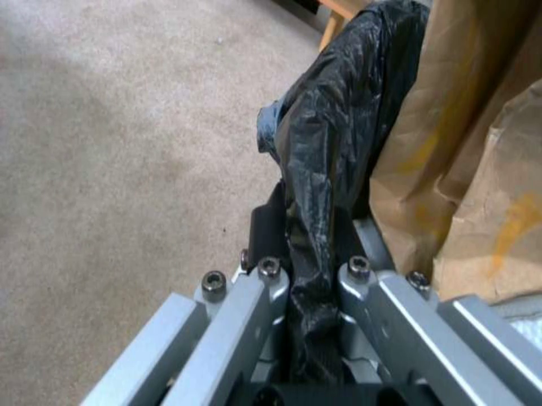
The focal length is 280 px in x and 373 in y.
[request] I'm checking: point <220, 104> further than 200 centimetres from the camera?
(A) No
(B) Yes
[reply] (A)
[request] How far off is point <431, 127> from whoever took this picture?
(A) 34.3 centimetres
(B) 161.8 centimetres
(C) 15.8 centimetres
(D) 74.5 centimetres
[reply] (C)
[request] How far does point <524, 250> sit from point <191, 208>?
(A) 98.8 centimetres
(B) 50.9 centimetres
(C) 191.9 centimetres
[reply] (B)
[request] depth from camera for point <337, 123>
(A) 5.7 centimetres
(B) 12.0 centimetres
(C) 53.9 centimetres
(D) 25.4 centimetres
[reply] (B)
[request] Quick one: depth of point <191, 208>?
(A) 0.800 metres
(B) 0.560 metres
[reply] (B)
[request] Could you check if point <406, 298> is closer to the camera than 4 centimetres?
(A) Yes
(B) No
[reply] (B)
